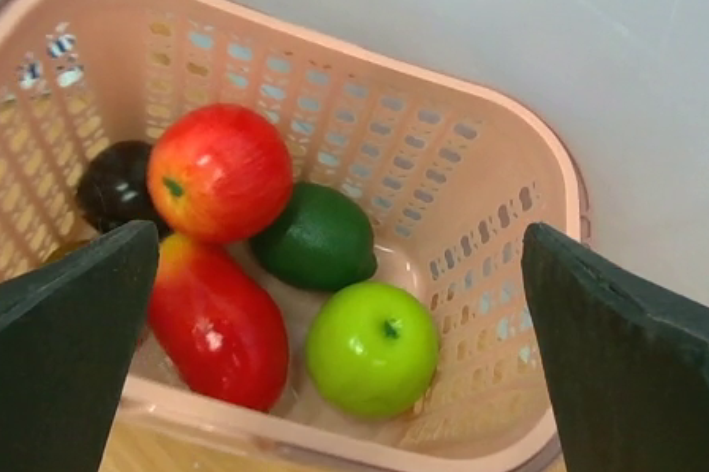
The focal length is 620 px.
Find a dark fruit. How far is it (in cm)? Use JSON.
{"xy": [113, 197], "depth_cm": 36.9}
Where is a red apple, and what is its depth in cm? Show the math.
Location: (219, 168)
Opposite edges: (155, 207), (284, 142)
Size in pixels = sqrt((284 - 155)**2 + (207 - 142)**2) = 144 px
Physical size ~ 7.9 cm
Depth = focal length * physical size / size in pixels = 620 * 7.9 / 144 = 34.0 cm
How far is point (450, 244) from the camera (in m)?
0.409
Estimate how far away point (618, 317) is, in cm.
9.5
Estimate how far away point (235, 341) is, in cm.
33.0
